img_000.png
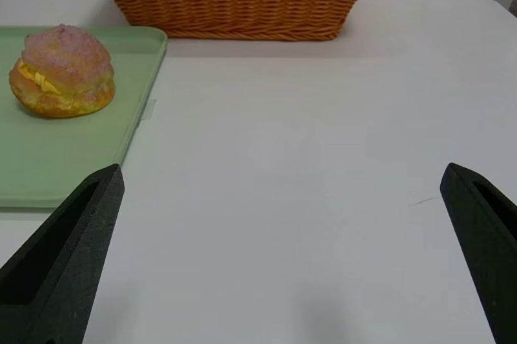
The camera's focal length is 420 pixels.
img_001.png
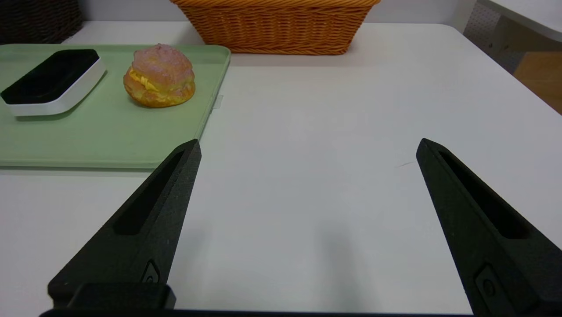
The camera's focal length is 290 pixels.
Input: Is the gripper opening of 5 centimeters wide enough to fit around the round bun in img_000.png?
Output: No.
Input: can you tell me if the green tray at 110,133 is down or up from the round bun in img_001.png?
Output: down
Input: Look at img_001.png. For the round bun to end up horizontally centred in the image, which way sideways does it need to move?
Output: right
